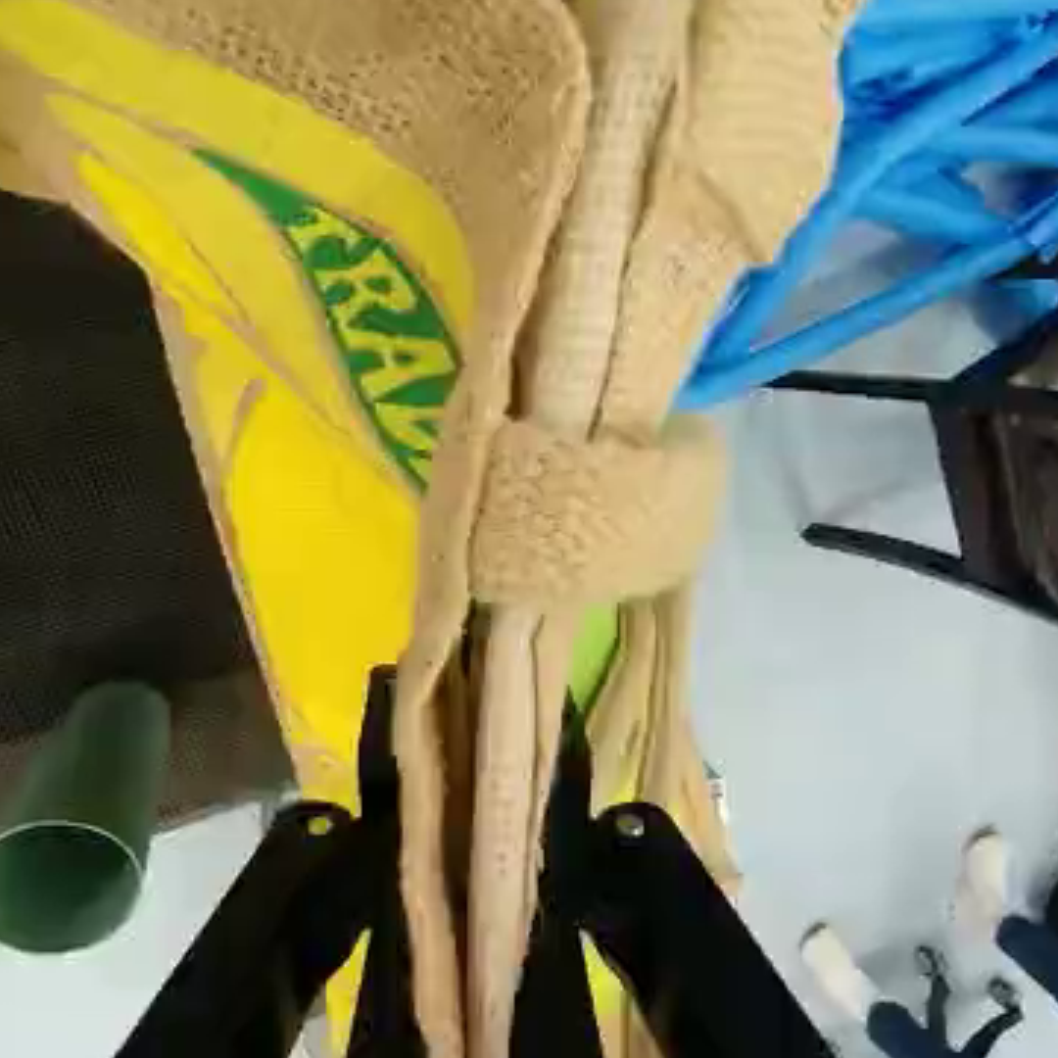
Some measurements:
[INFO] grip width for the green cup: 9 centimetres.
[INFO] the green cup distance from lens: 42 centimetres.
